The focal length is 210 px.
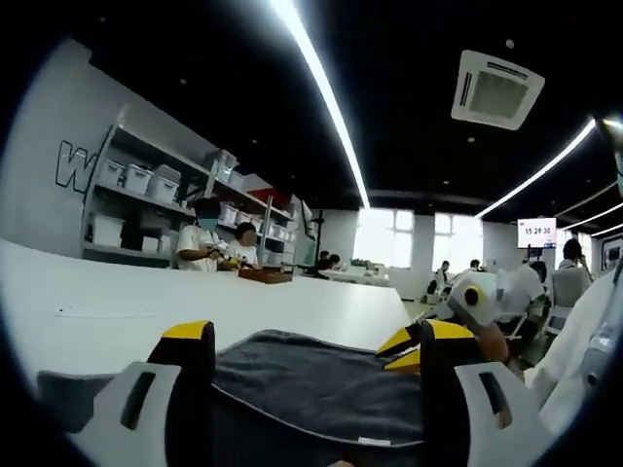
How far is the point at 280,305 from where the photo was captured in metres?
0.680

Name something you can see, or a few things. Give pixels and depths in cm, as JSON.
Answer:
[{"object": "brown tray", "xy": [265, 276], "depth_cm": 119.1}, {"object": "towel", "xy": [311, 378], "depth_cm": 24.4}]

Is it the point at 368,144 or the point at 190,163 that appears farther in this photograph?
the point at 368,144

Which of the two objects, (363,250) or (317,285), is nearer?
(317,285)

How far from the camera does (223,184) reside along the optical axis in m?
2.633

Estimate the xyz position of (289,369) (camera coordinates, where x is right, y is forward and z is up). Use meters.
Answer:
(-0.039, 0.264, -0.209)

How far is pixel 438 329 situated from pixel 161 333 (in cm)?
40.6

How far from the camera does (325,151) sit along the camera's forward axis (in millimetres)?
3295

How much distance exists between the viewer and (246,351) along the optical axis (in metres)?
0.296

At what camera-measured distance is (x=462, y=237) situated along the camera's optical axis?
4.845 meters

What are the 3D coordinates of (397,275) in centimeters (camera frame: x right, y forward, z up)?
(216.2, 503.3, -113.1)

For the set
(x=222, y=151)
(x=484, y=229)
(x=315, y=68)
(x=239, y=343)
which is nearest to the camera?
(x=239, y=343)

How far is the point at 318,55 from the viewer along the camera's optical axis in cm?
126.0

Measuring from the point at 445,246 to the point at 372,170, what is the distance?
10.495 ft

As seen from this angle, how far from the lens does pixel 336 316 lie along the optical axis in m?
0.634

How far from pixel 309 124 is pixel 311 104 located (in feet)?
1.326

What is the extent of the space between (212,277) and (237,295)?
354mm

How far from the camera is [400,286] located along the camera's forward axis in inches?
195.13
